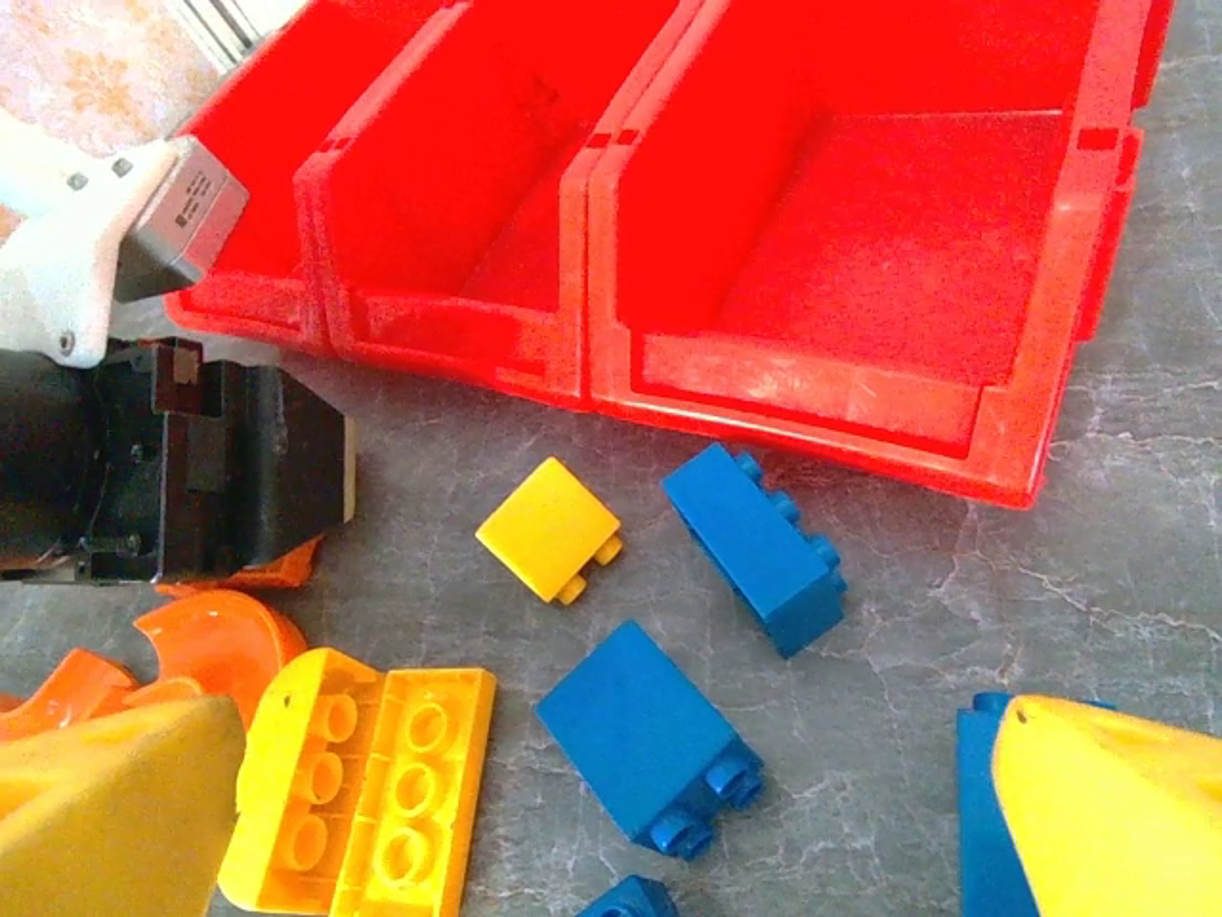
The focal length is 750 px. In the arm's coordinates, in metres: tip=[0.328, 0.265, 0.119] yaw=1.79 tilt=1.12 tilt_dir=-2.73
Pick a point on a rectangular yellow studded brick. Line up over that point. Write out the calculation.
Rectangular yellow studded brick: pixel (554, 526)
Going straight down, the gripper lands at: (782, 850)
Gap right in the picture ≈ -0.050 m
Gap up in the picture ≈ 0.083 m
Picture right, in the arm's axes = (cos(yaw), sin(yaw)) = (cos(1.79), sin(1.79)) = (-0.217, 0.976)
Picture up, in the arm's axes = (-sin(yaw), cos(yaw)) = (-0.976, -0.217)
Move = gap right * picture right + gap up * picture up = -0.050 * (-0.217, 0.976) + 0.083 * (-0.976, -0.217) = (-0.070, -0.067) m
New position = tip + move = (0.328, 0.265) + (-0.070, -0.067) = (0.258, 0.198) m
Distance to move = sqrt((-0.070)^2 + (-0.067)^2) = 0.097 m
Lined up before moving (within 0.02 m)? 0.097 >= 0.02, so no
